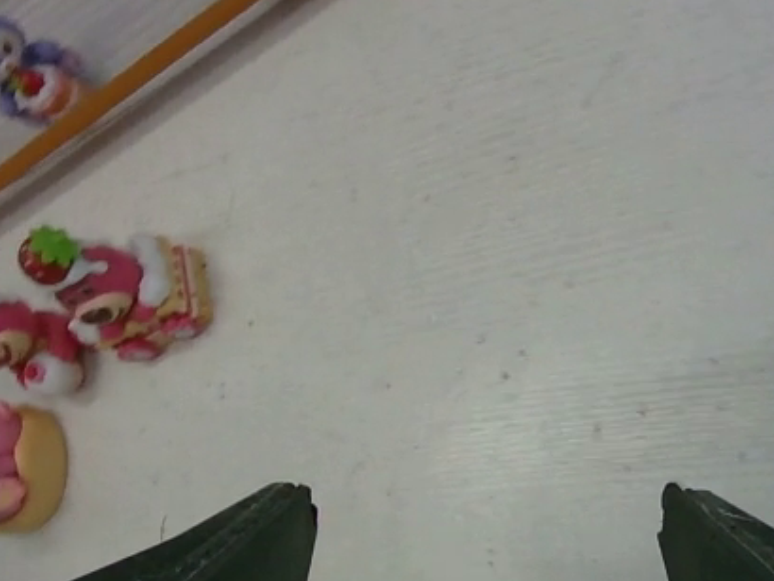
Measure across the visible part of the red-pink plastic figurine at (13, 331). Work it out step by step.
Actual size: about 3.1 cm
Edges: (0, 369), (24, 301)
Size in the image = sqrt((24 - 0)^2 + (369 - 301)^2) = 72 px
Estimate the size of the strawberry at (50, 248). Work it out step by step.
Actual size: about 2.1 cm
Edges: (32, 278), (61, 231)
Size in the image = sqrt((61 - 32)^2 + (278 - 231)^2) = 55 px
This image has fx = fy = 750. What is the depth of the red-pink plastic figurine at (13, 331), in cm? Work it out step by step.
Distance from the camera = focal length * actual size / size in the image = 750 * 3.1 / 72 = 32.3 cm
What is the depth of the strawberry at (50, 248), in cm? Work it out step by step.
Distance from the camera = focal length * actual size / size in the image = 750 * 2.1 / 55 = 28.6 cm
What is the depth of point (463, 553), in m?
0.26
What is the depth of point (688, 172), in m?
0.25
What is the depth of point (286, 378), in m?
0.30
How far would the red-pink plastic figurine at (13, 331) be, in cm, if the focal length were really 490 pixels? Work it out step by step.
Distance from the camera = focal length * actual size / size in the image = 490 * 3.1 / 72 = 21.1 cm
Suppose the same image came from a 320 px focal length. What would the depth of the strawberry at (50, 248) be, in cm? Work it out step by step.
Distance from the camera = focal length * actual size / size in the image = 320 * 2.1 / 55 = 12.2 cm
